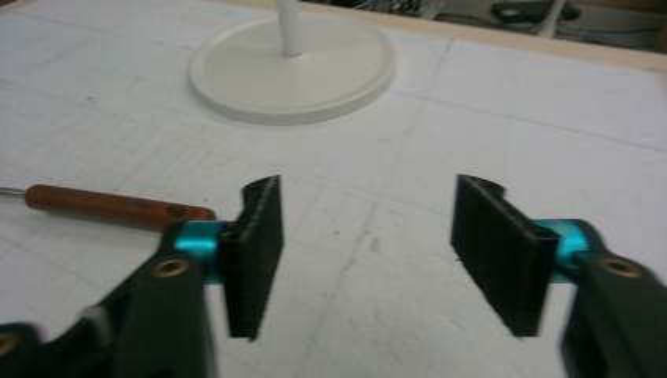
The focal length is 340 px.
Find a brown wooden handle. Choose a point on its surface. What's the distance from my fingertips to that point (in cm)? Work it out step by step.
Where the fingertips would meet: pixel (360, 208), depth ≈ 11.2 cm
Brown wooden handle: pixel (142, 213), depth ≈ 20.8 cm
Forward = object depth - fingertip depth = 20.8 - 11.2 = 9.6 cm
Right of the fingertips ≈ -12.5 cm
Down from the fingertips ≈ 0.9 cm
Distance = √(forward² + right² + down²) = √(9.6² + (-12.5)² + 0.9²) = 15.8 cm
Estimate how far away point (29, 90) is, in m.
0.34
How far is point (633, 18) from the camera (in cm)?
187.5
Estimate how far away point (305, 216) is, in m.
0.22
